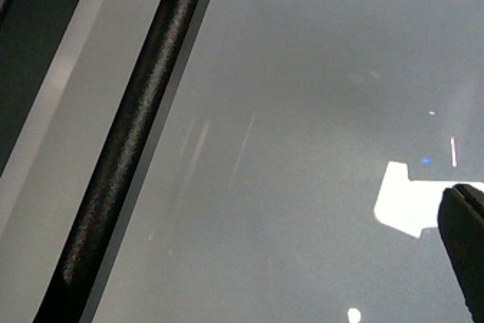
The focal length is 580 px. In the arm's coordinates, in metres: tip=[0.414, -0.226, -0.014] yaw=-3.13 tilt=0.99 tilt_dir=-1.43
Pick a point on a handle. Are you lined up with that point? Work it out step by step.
Handle: at (160, 55)
Spot straight below the gripper: (242, 290)
Gap right in the image ≈ -0.007 m
Gap up in the image ≈ 0.022 m
Image right, in the arm's axes = (cos(yaw), sin(yaw)) = (cos(-3.13), sin(-3.13)) = (-1.000, -0.012)
Image up, in the arm's axes = (-sin(yaw), cos(yaw)) = (0.012, -1.000)
Move = gap right * image right + gap up * image up = -0.007 * (-1.000, -0.012) + 0.022 * (0.012, -1.000) = (0.007, -0.022) m
Target = tip + move = (0.414, -0.226) + (0.007, -0.022) = (0.421, -0.248) m
Length of the move = sqrt(0.007^2 + (-0.022)^2) = 0.023 m
Lined up (within 0.02 m)? 0.023 >= 0.02, so no
